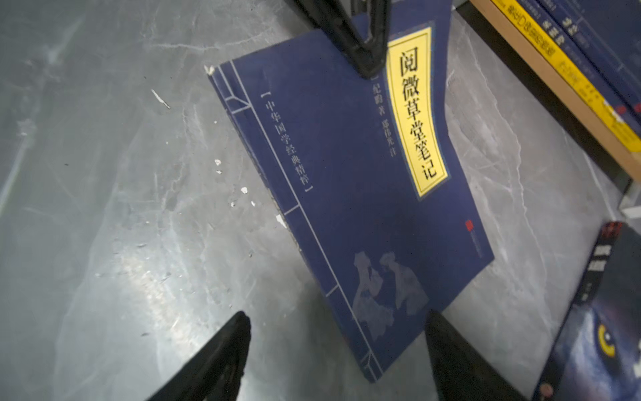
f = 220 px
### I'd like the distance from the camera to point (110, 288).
13.2 centimetres.

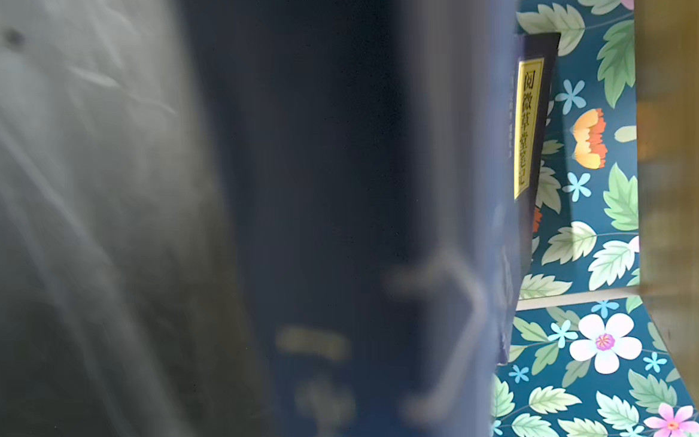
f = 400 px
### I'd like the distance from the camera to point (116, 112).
12.1 centimetres.

